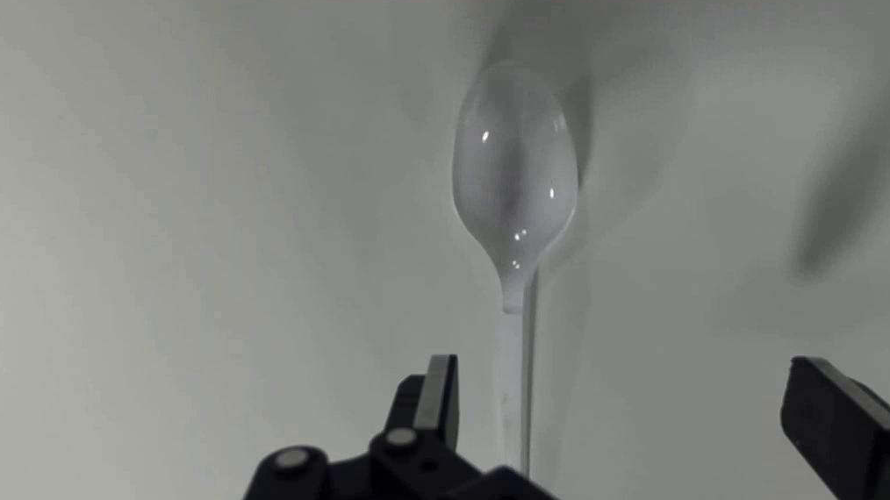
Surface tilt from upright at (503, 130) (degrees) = 89
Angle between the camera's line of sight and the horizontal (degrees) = 76
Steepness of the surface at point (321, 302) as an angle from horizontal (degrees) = 0
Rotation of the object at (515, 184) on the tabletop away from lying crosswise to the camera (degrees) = 90
